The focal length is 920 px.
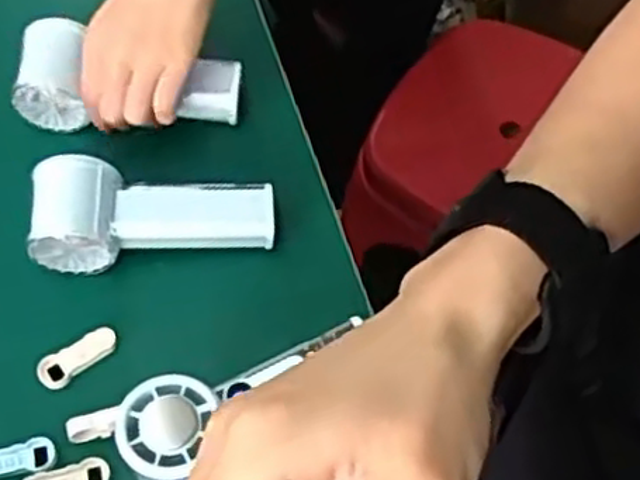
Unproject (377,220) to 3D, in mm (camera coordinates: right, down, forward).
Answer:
(65, -22, 1049)

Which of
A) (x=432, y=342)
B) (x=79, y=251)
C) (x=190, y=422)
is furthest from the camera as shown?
(x=79, y=251)

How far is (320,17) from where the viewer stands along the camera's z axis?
3.613 ft

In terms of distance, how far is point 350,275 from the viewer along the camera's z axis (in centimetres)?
61.4

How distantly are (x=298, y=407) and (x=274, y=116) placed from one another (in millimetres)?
437

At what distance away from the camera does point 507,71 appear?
105.1 cm

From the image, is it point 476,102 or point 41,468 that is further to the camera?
point 476,102

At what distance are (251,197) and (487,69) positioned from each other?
21.82 inches

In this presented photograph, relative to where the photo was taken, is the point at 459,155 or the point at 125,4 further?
the point at 459,155

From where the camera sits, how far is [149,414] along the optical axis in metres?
0.48

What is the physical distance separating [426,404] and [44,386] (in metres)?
0.38

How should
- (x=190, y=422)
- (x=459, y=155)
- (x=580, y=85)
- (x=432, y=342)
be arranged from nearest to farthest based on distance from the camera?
1. (x=432, y=342)
2. (x=580, y=85)
3. (x=190, y=422)
4. (x=459, y=155)

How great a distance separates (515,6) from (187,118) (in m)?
0.89

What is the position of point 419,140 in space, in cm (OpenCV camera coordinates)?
(11.1, -11.1, 103.2)

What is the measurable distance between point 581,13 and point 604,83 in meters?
1.14

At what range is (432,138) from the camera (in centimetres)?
103.3

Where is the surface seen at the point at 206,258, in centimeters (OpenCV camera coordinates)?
(-7.4, 1.2, 59.7)

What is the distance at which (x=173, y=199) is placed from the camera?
583 mm

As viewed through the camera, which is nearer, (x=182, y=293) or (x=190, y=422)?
(x=190, y=422)

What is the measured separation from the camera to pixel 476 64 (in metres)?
1.06

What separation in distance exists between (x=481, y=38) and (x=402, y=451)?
0.91 m

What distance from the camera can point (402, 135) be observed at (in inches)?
40.77

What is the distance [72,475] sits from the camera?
1.719 ft
